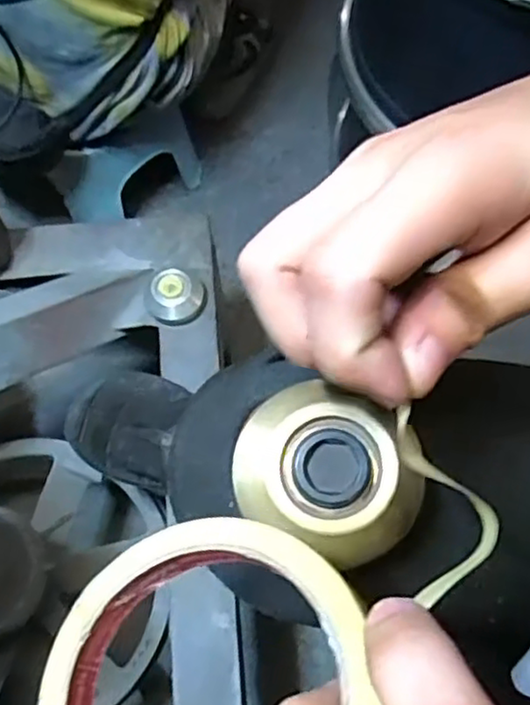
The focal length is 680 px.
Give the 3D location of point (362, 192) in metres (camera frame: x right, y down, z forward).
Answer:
(0.026, -0.042, 0.185)

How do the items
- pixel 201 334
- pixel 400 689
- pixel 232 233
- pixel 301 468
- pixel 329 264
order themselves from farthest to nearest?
1. pixel 232 233
2. pixel 201 334
3. pixel 301 468
4. pixel 329 264
5. pixel 400 689

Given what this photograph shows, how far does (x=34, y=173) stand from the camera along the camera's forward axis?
0.91m

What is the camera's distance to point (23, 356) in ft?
2.14

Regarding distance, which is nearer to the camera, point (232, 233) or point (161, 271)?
point (161, 271)

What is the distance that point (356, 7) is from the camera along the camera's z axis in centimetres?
76.0

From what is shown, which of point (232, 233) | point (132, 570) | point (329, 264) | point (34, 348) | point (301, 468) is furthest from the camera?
point (232, 233)

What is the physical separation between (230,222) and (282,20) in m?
0.37

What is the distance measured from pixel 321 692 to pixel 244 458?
89mm

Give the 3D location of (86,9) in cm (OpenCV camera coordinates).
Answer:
(-17.4, -33.5, 70.7)

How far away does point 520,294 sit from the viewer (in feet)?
0.62

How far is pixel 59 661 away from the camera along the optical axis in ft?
0.61

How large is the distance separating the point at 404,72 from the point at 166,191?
44.0 cm

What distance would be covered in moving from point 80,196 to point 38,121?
0.699ft

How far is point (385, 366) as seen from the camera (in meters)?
0.17

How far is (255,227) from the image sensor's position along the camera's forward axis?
112.2cm

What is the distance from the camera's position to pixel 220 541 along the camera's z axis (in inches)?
7.38

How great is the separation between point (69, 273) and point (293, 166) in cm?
52.8

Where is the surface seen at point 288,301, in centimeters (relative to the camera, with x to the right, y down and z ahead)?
(0.7, -1.4, 19.2)

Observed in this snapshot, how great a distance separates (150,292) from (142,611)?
1.070 ft

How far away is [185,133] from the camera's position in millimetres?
1074

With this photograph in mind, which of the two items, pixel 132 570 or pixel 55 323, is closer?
pixel 132 570

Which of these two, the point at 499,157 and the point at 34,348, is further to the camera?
the point at 34,348
